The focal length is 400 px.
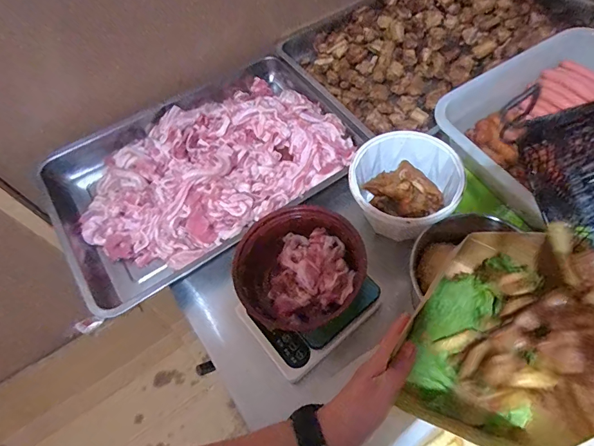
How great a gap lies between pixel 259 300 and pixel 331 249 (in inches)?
4.63

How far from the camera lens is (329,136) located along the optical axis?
66.9 cm

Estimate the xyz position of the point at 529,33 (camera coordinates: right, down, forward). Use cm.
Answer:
(46.0, -37.5, 74.3)

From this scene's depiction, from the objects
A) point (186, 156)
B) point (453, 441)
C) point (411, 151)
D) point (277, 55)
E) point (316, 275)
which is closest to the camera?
point (453, 441)

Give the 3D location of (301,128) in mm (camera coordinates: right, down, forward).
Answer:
(8, -164, 691)

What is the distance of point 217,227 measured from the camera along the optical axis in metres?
0.618

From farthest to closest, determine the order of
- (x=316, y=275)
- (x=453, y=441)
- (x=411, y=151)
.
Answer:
(x=411, y=151) > (x=316, y=275) > (x=453, y=441)

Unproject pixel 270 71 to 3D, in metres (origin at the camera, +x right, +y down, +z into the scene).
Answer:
(-0.050, -0.291, 0.771)

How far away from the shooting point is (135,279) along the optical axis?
2.048ft

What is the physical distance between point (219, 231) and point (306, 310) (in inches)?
7.51

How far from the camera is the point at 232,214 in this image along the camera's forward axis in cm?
61.2

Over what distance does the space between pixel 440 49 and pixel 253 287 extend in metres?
0.608

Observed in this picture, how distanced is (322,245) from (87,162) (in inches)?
17.95

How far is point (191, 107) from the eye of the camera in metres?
0.736

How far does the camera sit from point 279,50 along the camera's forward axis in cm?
77.2

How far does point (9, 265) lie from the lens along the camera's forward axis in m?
0.463

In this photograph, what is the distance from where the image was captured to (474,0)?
795mm

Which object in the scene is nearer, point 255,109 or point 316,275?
point 316,275

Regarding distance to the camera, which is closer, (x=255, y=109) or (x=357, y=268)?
(x=357, y=268)

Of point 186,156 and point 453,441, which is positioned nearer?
point 453,441

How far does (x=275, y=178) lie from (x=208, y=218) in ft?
0.413

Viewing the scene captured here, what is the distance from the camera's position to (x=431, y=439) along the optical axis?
42.6cm

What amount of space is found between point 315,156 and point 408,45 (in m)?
0.335
